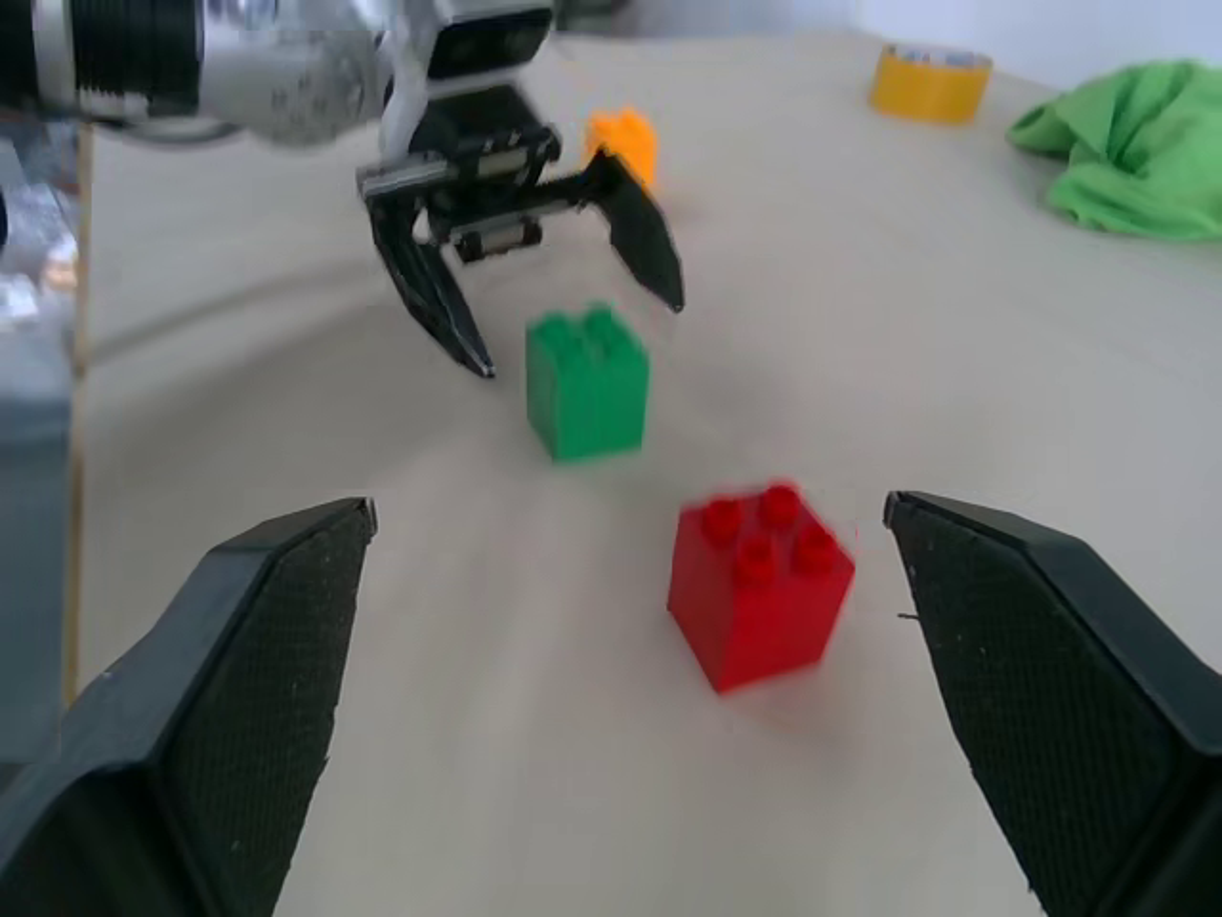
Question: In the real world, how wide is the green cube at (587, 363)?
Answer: 0.040 metres

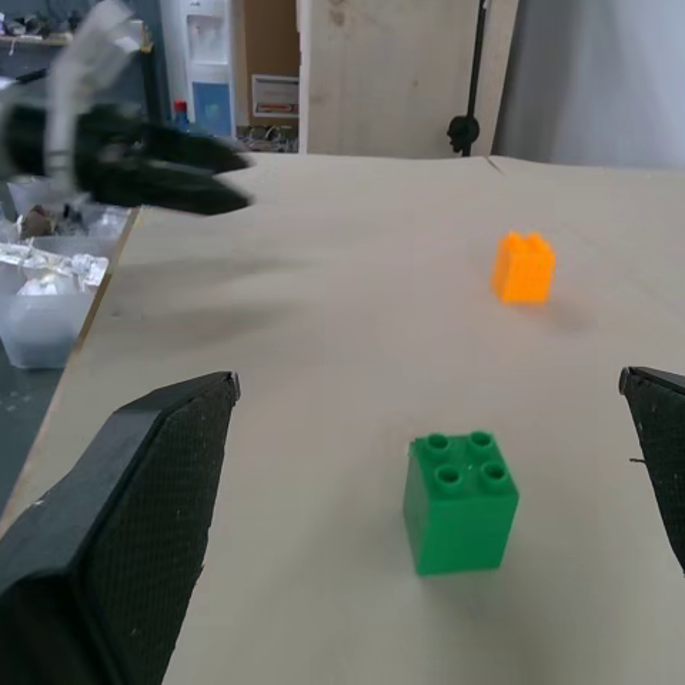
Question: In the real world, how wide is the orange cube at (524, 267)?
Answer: 0.039 metres

